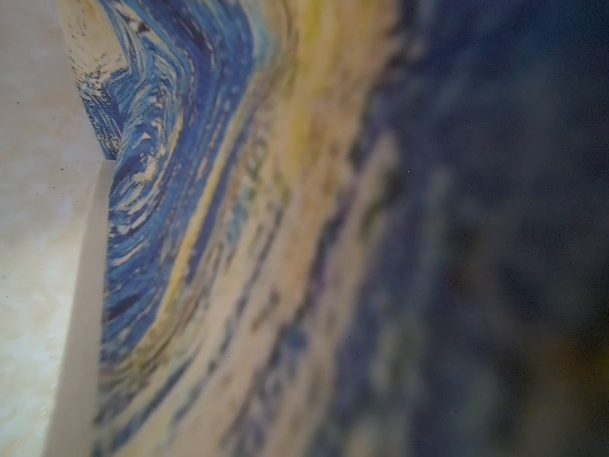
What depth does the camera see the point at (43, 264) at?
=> 8.4 inches.
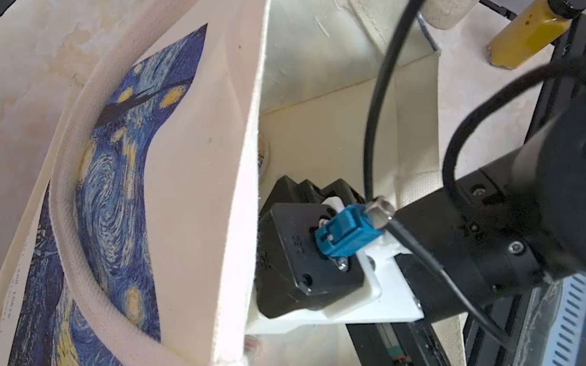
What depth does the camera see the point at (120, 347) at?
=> 4.8 inches.
